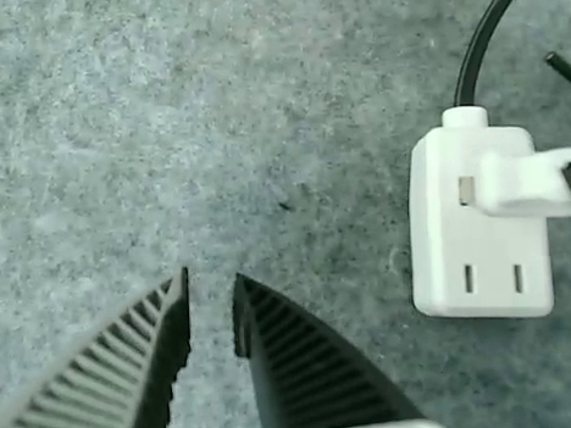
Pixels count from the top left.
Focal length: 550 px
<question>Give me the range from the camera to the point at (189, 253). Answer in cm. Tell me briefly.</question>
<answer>Approximately 15.1 cm.</answer>
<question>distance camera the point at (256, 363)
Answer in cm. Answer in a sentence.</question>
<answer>The point at (256, 363) sits about 9.4 cm away.</answer>
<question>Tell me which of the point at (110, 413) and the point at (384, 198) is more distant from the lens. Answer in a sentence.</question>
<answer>The point at (384, 198) is further.</answer>
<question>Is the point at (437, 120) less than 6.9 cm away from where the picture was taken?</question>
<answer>no</answer>
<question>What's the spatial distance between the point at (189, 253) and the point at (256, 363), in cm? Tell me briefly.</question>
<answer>Approximately 6.2 cm.</answer>
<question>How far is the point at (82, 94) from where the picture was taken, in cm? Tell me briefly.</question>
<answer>Maybe 15.7 cm.</answer>
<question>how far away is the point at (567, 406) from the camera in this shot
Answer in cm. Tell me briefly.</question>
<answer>Looks like 14.1 cm.</answer>
